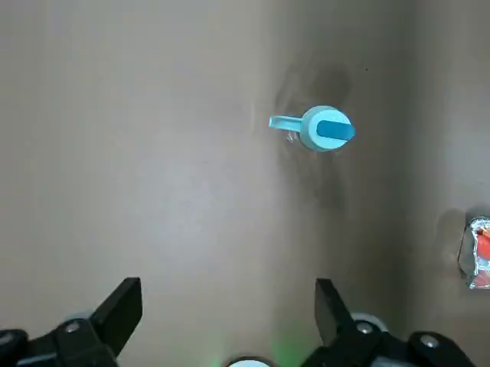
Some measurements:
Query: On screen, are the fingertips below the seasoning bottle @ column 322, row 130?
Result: yes
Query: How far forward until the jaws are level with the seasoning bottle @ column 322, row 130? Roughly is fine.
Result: approximately 261 mm
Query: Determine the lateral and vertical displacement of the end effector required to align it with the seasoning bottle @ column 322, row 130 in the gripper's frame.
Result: right by 107 mm / up by 96 mm
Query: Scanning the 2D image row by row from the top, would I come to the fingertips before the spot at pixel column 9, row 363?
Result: yes
